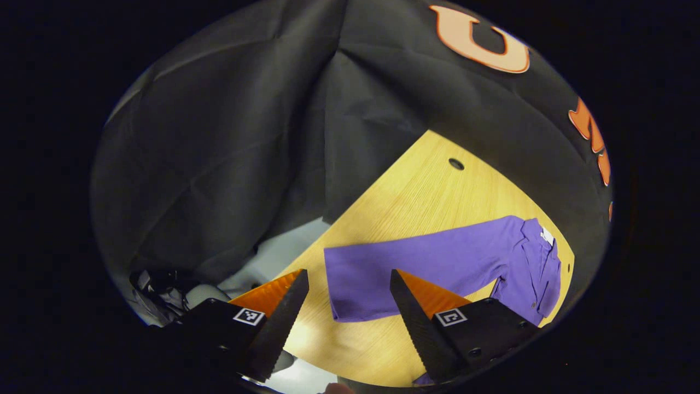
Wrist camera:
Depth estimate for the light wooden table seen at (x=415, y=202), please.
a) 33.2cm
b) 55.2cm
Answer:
a) 33.2cm
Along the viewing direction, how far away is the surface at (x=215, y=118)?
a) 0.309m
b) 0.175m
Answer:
a) 0.309m
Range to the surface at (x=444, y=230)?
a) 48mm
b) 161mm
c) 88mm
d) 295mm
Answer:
d) 295mm
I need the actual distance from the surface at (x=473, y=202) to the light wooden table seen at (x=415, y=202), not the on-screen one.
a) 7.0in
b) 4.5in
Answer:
a) 7.0in
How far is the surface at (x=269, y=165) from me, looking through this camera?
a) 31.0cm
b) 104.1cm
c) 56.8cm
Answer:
c) 56.8cm
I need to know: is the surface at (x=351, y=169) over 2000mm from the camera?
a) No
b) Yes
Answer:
a) No
